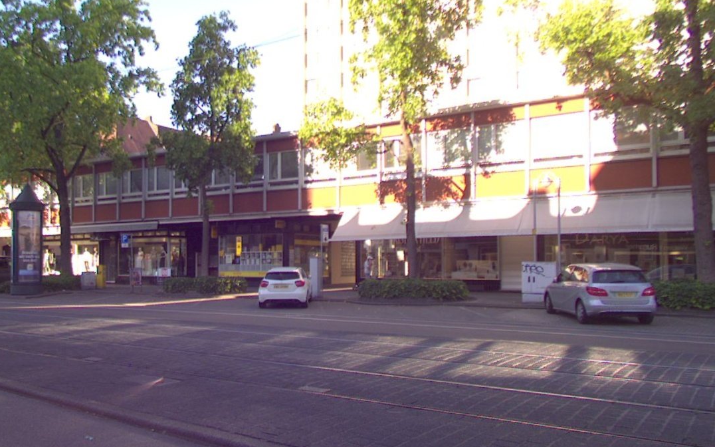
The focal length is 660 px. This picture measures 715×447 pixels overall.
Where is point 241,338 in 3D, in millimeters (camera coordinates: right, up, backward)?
(-2121, -2055, -11902)

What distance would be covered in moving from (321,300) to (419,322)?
28.1 ft

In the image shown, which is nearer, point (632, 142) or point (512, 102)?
point (512, 102)

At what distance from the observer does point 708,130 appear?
21959 millimetres

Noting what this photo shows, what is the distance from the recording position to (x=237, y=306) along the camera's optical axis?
25.4 metres

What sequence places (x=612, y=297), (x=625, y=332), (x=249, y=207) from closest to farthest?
(x=625, y=332)
(x=612, y=297)
(x=249, y=207)

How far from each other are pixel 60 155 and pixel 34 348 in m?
28.9

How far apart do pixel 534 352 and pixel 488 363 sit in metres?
1.75

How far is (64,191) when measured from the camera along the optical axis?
1414 inches

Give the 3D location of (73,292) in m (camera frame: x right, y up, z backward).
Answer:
(-15.36, -3.59, -34.02)

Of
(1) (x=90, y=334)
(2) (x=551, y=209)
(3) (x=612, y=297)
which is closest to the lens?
(1) (x=90, y=334)

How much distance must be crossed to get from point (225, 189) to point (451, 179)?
13.0 metres

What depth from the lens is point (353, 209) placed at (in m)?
32.7

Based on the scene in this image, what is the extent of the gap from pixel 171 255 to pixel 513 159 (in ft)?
74.6

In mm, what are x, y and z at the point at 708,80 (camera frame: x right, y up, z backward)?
(10258, 4116, -21790)

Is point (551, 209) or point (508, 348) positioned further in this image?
point (551, 209)

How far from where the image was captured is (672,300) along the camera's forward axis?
2076cm

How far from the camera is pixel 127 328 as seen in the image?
13511 mm

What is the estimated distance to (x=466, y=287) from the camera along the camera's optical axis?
2650cm

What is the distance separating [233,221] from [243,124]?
23.5 feet

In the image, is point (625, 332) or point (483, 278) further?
point (483, 278)

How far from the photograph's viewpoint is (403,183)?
103 feet

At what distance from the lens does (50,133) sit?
3353 centimetres
